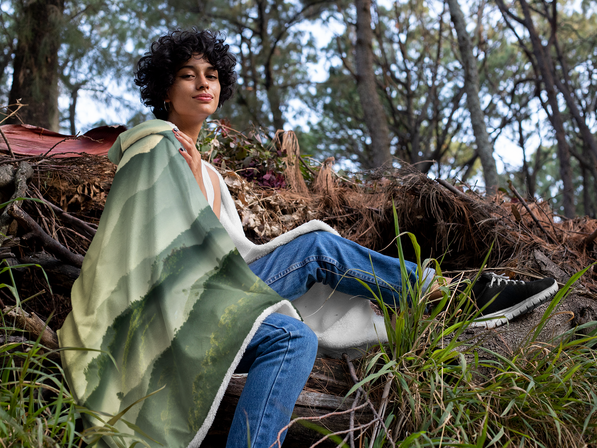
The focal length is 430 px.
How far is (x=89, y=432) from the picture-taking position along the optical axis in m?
1.18

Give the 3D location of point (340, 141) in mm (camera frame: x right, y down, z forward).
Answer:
(950, -1867, 9648)

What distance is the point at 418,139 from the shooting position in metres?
8.65

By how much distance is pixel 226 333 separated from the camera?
54.0 inches

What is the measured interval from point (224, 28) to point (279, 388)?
8527 mm

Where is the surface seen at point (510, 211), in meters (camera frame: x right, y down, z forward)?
(1.46, -0.09, 2.94)

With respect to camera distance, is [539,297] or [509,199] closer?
[539,297]

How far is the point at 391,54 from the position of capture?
31.0 ft

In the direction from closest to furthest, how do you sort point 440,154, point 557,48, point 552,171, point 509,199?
point 509,199
point 557,48
point 440,154
point 552,171

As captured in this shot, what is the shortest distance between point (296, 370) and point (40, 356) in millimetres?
777

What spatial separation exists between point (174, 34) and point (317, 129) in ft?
25.8

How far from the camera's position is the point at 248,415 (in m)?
1.29

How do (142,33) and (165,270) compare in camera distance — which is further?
(142,33)

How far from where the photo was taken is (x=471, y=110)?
4668 millimetres

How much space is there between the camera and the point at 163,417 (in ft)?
4.36

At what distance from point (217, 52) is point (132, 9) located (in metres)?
5.12

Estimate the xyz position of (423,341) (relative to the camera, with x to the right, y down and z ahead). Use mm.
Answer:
(469, 441, 1607)

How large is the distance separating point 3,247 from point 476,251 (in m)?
2.50

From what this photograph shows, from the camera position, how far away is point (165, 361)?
1402 millimetres

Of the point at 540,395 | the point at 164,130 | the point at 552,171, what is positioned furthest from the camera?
the point at 552,171

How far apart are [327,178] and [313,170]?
394 mm

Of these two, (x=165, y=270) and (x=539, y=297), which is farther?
(x=539, y=297)

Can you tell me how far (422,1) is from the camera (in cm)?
908
